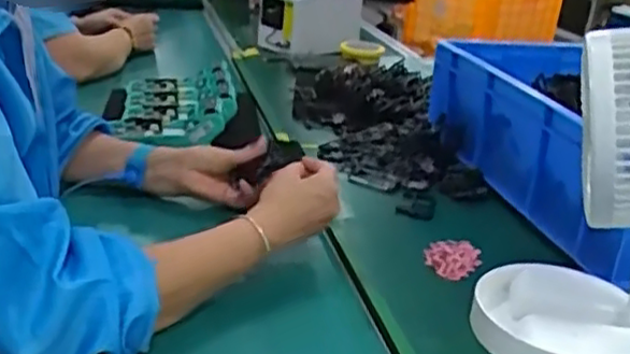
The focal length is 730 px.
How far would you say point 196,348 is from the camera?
640 mm

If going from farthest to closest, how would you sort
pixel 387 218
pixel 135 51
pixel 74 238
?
pixel 135 51, pixel 387 218, pixel 74 238

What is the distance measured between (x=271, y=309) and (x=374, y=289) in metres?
0.11

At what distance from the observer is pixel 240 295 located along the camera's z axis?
0.71 metres

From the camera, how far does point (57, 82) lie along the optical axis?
86.6 centimetres

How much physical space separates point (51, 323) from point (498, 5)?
1924mm

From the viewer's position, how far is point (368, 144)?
3.303 ft

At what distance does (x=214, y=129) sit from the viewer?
38.55 inches

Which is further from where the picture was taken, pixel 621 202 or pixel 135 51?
pixel 135 51

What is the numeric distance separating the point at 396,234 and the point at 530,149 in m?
0.18

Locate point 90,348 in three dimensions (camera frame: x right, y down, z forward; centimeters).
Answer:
(-17.5, 13.4, 57.1)

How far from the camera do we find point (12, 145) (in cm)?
54.6

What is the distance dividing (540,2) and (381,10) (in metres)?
0.62

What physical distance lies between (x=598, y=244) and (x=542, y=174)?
0.371 feet

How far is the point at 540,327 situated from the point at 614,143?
0.20 m

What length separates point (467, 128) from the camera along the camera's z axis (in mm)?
949

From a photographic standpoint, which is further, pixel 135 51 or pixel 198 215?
pixel 135 51

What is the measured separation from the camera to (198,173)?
0.84m

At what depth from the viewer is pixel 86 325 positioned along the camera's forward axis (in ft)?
1.85

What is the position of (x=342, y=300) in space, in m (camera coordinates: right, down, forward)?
(0.027, 0.121, 0.716)

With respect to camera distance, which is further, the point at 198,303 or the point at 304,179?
the point at 304,179

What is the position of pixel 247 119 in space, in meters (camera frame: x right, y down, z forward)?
(-0.107, -0.091, 1.173)

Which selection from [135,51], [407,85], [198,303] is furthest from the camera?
[135,51]
